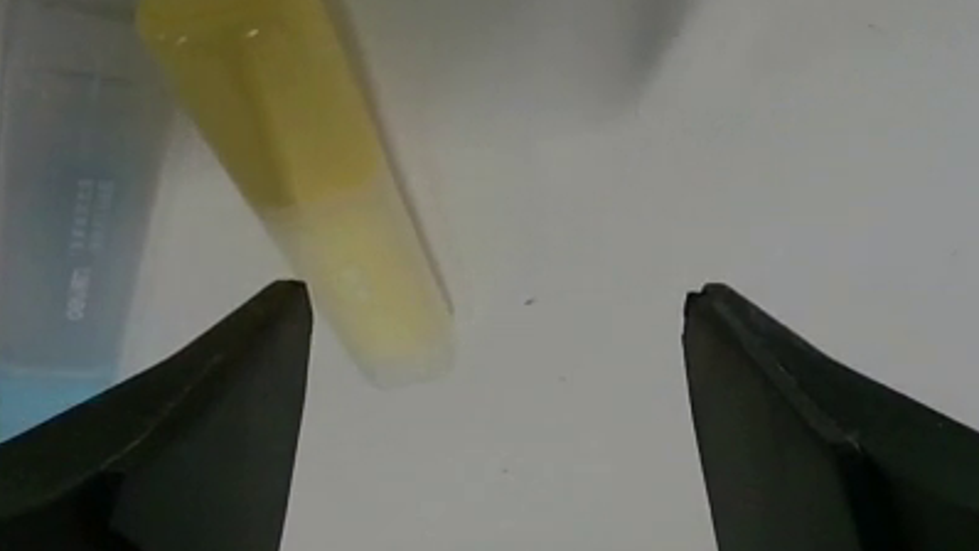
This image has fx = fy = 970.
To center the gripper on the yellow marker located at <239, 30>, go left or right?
left
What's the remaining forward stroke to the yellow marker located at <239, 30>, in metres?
0.02
